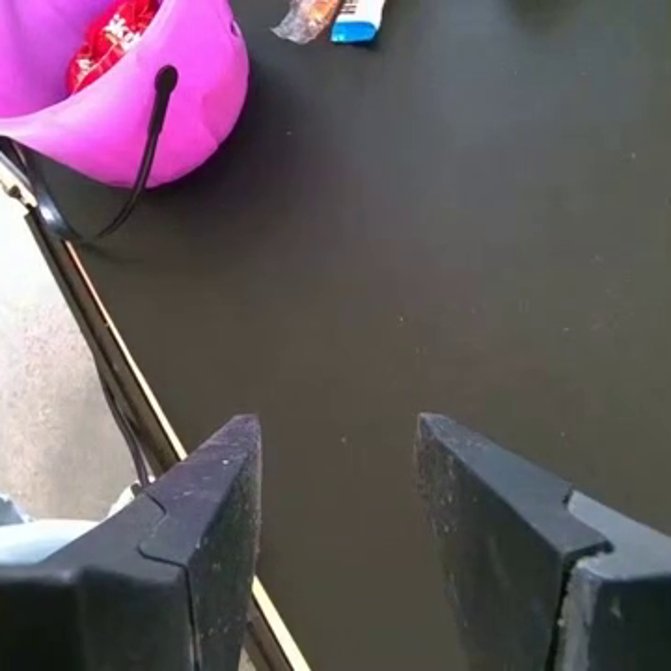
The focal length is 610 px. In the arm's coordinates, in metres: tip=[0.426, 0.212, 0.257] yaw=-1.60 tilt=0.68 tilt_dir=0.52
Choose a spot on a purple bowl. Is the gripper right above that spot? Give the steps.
Purple bowl: at (110, 75)
Spot straight below the gripper: (484, 454)
Offset right in the picture ≈ -0.165 m
Offset up in the picture ≈ 0.194 m
Picture right, in the arm's axes = (cos(yaw), sin(yaw)) = (cos(-1.60), sin(-1.60)) = (-0.029, -1.000)
Picture up, in the arm's axes = (-sin(yaw), cos(yaw)) = (1.000, -0.029)
Move = offset right × picture right + offset up × picture up = -0.165 × (-0.029, -1.000) + 0.194 × (1.000, -0.029) = (0.199, 0.159) m
Target = tip + move = (0.426, 0.212) + (0.199, 0.159) = (0.625, 0.371) m
Length of the move = √(0.199² + 0.159²) = 0.255 m
Lined up (within 0.02 m)? 0.255 ≥ 0.02, so no
